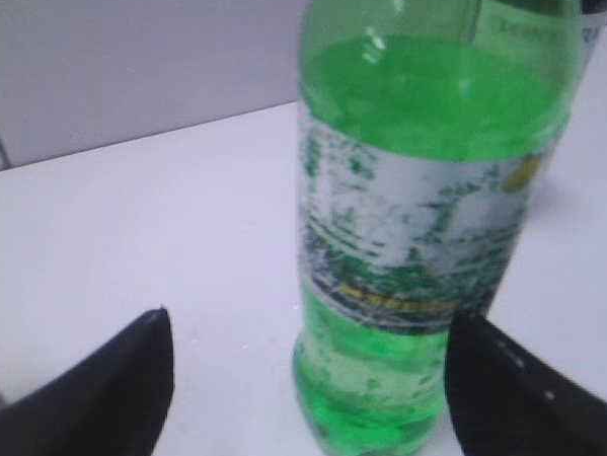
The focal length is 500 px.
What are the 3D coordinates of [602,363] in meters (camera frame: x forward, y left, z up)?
(0.228, -0.134, -0.061)

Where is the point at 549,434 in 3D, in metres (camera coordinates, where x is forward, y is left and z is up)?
(0.077, -0.037, -0.031)

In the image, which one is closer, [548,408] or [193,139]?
[548,408]

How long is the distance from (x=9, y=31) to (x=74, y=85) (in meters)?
0.044

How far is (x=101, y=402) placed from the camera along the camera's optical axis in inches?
3.20

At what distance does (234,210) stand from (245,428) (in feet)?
0.404

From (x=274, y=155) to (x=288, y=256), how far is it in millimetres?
89

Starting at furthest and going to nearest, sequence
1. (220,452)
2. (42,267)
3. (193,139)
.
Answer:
(193,139)
(42,267)
(220,452)

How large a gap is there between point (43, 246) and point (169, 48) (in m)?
0.147

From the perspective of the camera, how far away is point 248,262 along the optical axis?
0.248m

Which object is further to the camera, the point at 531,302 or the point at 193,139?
the point at 193,139

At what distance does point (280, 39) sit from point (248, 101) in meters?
0.049

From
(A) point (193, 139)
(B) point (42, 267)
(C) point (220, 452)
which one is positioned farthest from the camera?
(A) point (193, 139)

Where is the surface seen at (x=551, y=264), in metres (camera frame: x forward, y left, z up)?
(0.269, -0.132, -0.020)

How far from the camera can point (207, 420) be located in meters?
0.188

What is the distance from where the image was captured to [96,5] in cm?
27.6

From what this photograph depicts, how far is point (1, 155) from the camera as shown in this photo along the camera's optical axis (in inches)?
11.87

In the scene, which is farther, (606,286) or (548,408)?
(606,286)

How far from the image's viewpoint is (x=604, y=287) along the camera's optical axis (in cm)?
26.2

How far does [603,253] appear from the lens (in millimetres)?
279

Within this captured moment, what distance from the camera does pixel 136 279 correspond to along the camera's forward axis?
234 millimetres

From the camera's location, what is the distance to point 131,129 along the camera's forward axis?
332 millimetres

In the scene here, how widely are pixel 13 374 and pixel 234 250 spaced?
106mm
